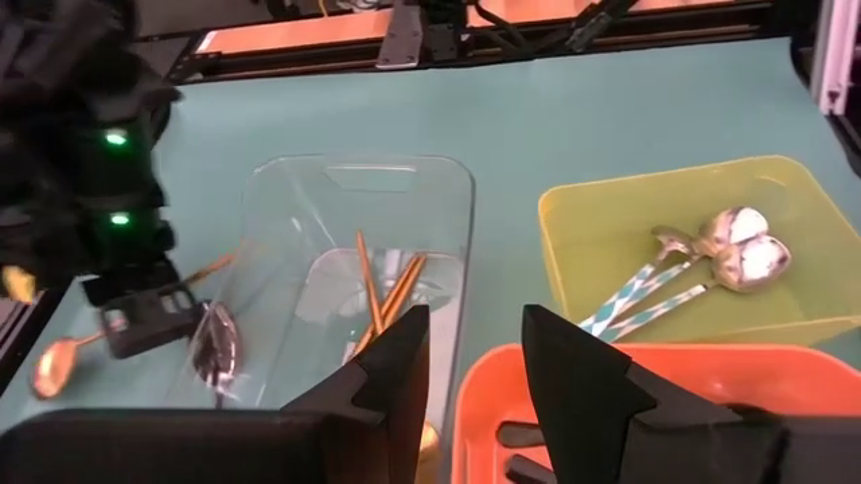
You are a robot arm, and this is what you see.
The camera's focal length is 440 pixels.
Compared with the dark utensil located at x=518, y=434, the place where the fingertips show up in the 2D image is higher.
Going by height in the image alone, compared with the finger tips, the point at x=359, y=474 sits lower.
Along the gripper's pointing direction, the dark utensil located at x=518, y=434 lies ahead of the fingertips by 5.1 inches.
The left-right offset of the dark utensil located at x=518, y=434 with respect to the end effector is 1.8 inches to the right.
